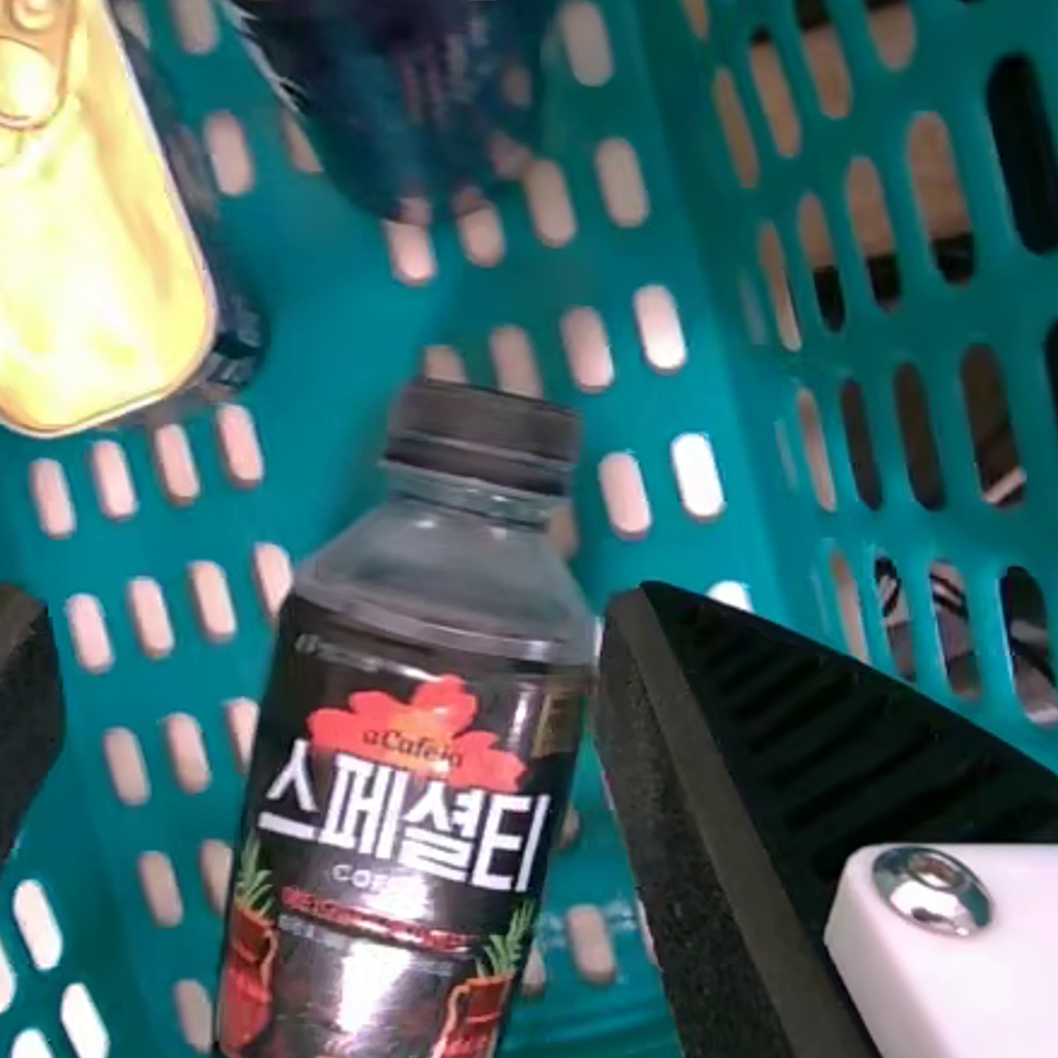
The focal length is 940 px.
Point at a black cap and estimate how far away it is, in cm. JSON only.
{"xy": [473, 432], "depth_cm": 18.4}
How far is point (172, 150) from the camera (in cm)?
20.2
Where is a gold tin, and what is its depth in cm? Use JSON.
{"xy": [27, 153], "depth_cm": 19.4}
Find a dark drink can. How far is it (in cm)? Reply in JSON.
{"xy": [403, 63], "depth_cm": 13.7}
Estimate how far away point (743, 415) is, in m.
0.226
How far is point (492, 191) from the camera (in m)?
0.215
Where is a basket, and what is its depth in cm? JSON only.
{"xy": [825, 256], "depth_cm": 17.1}
